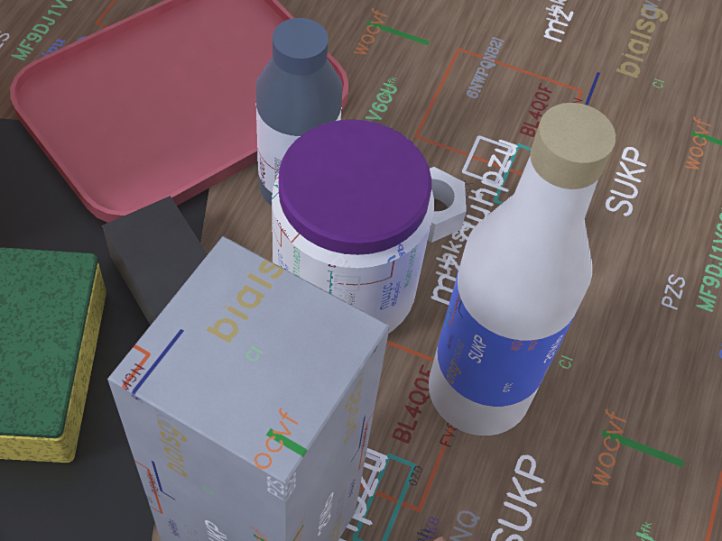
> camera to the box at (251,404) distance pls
35.1 cm
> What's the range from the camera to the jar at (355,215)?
51.7 cm
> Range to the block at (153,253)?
58.7 cm
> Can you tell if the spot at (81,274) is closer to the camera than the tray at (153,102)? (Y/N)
Y
